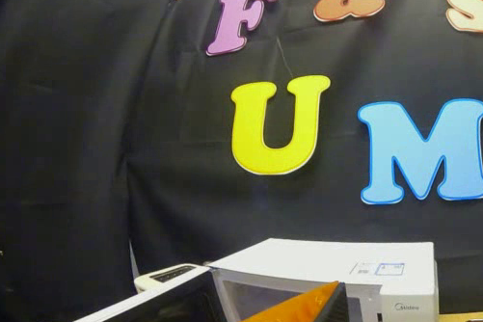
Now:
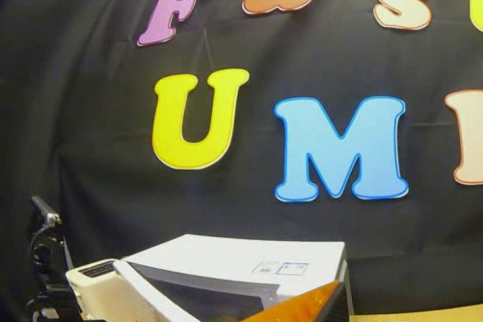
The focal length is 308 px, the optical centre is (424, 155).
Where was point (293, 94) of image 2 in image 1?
[375, 99]
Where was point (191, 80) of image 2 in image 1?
[269, 87]
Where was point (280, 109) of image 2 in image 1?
[363, 114]
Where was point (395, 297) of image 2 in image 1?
[480, 295]
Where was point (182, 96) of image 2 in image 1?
[261, 104]
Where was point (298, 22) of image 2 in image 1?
[372, 28]
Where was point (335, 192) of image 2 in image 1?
[421, 194]
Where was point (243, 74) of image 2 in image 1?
[324, 81]
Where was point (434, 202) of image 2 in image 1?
out of view
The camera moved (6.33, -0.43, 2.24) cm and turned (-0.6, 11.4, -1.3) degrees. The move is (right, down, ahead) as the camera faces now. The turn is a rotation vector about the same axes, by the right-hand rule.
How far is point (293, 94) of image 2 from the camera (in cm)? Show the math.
In image 1: (375, 99)
Lens distortion: too large to triangulate
Depth by eye ≈ 77.4 cm
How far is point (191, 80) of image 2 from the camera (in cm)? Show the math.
In image 1: (269, 87)
Lens distortion: too large to triangulate
Depth by eye ≈ 69.4 cm
